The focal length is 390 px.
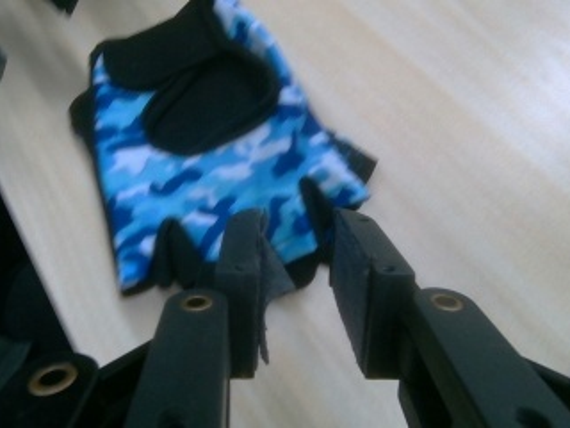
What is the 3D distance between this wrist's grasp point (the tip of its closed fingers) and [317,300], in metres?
0.040

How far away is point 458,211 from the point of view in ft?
0.528

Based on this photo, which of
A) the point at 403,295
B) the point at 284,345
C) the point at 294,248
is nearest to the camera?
the point at 403,295

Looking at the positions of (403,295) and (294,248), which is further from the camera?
(294,248)

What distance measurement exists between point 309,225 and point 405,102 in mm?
98

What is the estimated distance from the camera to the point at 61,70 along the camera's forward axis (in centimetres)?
18.4

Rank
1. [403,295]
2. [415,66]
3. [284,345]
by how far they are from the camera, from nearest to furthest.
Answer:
[403,295], [284,345], [415,66]

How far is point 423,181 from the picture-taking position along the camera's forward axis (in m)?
0.166

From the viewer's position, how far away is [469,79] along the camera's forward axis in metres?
0.192

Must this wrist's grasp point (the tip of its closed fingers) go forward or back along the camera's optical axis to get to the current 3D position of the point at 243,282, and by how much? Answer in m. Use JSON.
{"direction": "back", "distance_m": 0.039}

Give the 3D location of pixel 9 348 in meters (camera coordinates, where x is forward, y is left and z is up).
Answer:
(0.214, 0.160, -0.078)

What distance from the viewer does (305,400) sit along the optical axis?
12.8 centimetres

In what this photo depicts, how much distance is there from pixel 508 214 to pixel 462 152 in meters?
0.032

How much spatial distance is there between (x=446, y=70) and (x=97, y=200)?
173mm

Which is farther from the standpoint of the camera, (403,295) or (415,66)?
(415,66)

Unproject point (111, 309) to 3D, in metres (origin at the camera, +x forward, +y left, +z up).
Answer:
(0.137, 0.063, -0.035)

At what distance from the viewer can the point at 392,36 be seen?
0.202m

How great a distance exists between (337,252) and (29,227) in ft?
0.413

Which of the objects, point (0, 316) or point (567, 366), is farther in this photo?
point (0, 316)

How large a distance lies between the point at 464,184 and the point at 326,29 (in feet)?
0.346

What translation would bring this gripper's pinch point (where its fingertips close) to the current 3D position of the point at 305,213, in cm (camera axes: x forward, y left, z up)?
(1.7, -0.5, 0.7)

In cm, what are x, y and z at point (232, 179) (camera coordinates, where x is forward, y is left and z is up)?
(13.6, 1.9, 1.2)

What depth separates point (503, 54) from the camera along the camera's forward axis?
0.656 feet

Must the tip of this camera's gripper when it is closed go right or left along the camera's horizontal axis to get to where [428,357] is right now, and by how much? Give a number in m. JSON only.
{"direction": "right", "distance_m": 0.021}

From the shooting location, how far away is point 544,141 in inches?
7.01

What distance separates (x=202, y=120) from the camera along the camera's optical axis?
0.471ft

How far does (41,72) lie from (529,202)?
0.757 ft
